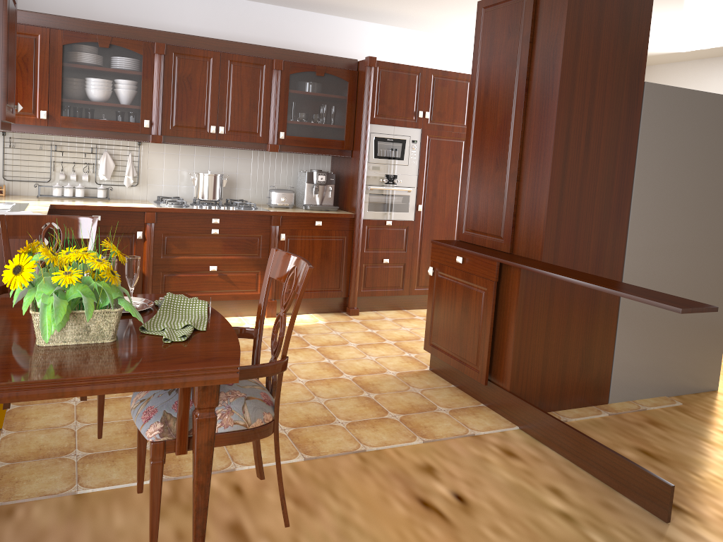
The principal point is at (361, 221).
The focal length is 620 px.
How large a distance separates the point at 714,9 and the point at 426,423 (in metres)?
3.48

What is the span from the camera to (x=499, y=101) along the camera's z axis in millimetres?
3414

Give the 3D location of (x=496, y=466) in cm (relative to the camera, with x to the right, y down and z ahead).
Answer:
(57, 104, 263)

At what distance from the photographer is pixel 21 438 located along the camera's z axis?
256 centimetres

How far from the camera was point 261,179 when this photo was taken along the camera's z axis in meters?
5.22

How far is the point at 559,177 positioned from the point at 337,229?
2.19 metres

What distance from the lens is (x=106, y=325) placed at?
148cm

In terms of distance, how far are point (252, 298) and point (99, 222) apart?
1.21 metres

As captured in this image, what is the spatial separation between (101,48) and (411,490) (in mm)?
3424

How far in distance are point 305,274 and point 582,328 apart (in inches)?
82.6

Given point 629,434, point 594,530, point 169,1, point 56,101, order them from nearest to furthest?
point 594,530 → point 629,434 → point 56,101 → point 169,1

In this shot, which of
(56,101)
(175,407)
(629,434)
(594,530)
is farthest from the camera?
(56,101)

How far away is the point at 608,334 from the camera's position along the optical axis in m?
3.37

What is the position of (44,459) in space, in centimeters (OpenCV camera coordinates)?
(-123, 92, 241)

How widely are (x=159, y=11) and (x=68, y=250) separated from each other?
364 centimetres

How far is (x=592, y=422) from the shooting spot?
3.18 meters

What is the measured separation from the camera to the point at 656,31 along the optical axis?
16.6ft

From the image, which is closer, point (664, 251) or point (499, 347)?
point (499, 347)

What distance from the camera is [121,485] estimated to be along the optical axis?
2.26 metres

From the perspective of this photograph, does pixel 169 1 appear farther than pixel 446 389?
Yes

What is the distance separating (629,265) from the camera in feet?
11.1

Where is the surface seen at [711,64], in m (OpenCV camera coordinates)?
(3.32, -1.49, 5.93)

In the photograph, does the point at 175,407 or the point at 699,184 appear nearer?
the point at 175,407
